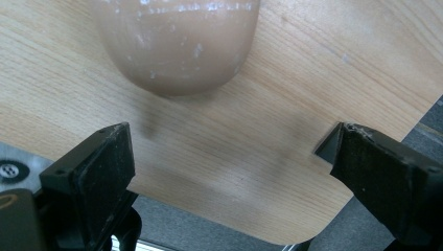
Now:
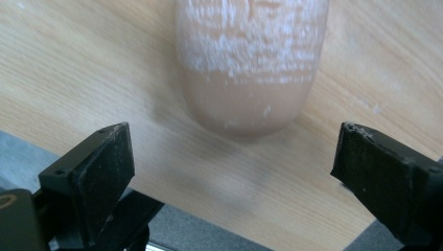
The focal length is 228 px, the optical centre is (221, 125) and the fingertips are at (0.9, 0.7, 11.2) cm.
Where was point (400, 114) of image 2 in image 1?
[373, 64]
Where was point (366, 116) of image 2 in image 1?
[334, 68]
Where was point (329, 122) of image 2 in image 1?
[292, 78]
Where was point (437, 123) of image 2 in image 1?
[417, 74]
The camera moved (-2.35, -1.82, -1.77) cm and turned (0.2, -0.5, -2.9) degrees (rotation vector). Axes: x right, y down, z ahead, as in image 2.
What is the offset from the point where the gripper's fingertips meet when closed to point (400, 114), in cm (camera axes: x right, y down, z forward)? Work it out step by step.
Match in image 1: (373, 64)
Lens distortion: small
With the camera's turn undone = (373, 64) rotated by (-0.2, 0.5, 2.9) degrees = (379, 72)
Shift in y = 72 - 114 = -42 px
Pixels from centre = 72 - 125 = -53 px
Depth = (focal length * move down - pixels from centre * move ahead) / shift = (228 * (-1.82) - (-53) * (-1.77)) / (-42) = (-414.96 - 93.81) / (-42) = -508.77 / (-42) = 12.1 cm
Right of the camera = (x - centre x) * depth / focal length = (400 - 221) * 12.1 / 228 = 9.5 cm
Down from the camera = (y - centre y) * depth / focal length = (114 - 125) * 12.1 / 228 = -0.6 cm
Offset = (right, down, depth) - fingertips = (9.5, -0.6, 12.1) - (0.9, 0.7, 11.2) = (8.6, -1.3, 0.9) cm
Between the fingers? no
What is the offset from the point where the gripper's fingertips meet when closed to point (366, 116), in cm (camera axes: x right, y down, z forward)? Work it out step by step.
Match in image 1: (334, 68)
Lens distortion: small
With the camera's turn undone = (334, 68) rotated by (-0.2, 0.5, 2.9) degrees = (339, 74)
Shift in y = 74 - 116 = -42 px
Pixels from centre = 74 - 125 = -51 px
Depth = (focal length * move down - pixels from centre * move ahead) / shift = (228 * (-1.82) - (-51) * (-1.77)) / (-42) = (-414.96 - 90.27) / (-42) = -505.23 / (-42) = 12.0 cm
Right of the camera = (x - centre x) * depth / focal length = (366 - 221) * 12.0 / 228 = 7.6 cm
Down from the camera = (y - centre y) * depth / focal length = (116 - 125) * 12.0 / 228 = -0.5 cm
Offset = (right, down, depth) - fingertips = (7.6, -0.5, 12.0) - (0.9, 0.7, 11.2) = (6.7, -1.2, 0.8) cm
Between the fingers? no
